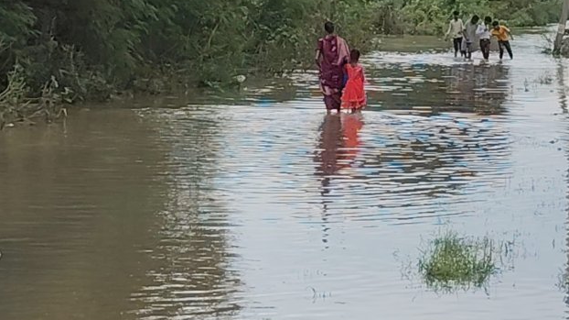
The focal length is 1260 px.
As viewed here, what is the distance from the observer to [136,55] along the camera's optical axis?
25.1 metres

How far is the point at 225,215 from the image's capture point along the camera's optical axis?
35.8ft

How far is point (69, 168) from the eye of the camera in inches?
550

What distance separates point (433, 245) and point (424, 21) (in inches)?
2312

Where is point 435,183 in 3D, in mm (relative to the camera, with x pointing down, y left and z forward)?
(244, -1549, 12893)

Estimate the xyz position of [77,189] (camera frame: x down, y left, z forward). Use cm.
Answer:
(29, 203, 1243)

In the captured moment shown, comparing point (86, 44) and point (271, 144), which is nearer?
point (271, 144)

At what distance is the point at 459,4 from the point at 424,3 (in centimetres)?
353

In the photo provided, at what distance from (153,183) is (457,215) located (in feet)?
11.0

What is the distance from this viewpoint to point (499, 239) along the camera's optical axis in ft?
32.2

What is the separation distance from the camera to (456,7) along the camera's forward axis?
70363 mm

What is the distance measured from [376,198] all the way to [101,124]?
787 cm

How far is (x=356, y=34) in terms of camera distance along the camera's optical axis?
4229 cm

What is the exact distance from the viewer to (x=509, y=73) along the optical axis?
32399 millimetres

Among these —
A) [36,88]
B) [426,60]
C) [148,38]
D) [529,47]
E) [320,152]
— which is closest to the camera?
[320,152]

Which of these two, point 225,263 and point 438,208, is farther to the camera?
point 438,208

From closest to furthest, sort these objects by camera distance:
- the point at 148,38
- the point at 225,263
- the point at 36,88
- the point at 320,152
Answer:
the point at 225,263, the point at 320,152, the point at 36,88, the point at 148,38

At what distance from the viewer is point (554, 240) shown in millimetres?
9794

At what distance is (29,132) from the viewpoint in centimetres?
1746

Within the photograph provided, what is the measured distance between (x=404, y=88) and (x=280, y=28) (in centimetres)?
746

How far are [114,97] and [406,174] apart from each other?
10.4 metres

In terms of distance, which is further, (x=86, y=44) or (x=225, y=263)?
(x=86, y=44)

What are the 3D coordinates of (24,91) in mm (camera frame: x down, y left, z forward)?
(-1055, 3996, 19526)
